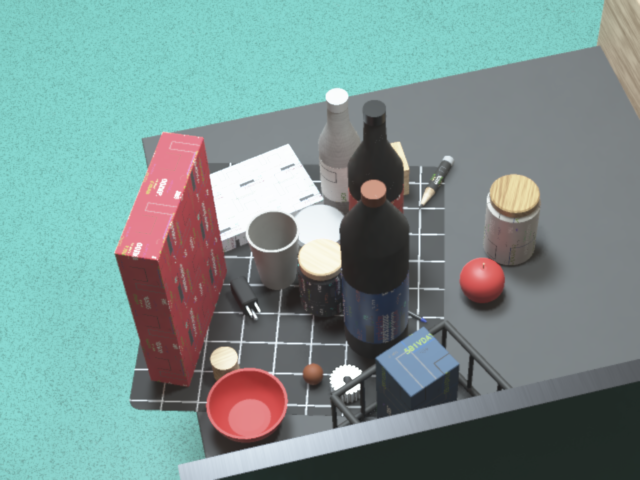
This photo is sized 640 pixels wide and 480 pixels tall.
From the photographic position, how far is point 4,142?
296.7cm

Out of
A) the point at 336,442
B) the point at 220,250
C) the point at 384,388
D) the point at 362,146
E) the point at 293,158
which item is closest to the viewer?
the point at 336,442

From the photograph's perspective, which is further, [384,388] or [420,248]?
[420,248]

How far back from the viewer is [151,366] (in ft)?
5.66

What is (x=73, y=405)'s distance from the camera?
2.53 m

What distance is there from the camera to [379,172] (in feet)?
5.55

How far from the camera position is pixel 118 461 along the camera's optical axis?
8.036ft

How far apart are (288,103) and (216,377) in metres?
1.36

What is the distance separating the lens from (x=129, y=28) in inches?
125.21

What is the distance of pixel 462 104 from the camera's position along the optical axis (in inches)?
80.43

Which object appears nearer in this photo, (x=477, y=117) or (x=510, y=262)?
(x=510, y=262)

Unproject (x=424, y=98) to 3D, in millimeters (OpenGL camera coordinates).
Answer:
(167, 226, -2055)

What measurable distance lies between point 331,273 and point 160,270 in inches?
11.10

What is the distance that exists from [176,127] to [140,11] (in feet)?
1.36

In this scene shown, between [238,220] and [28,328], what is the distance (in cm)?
92.8

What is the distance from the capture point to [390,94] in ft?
6.77

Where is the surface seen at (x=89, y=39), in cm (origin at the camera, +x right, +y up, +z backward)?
(-56.7, 49.4, -316.3)
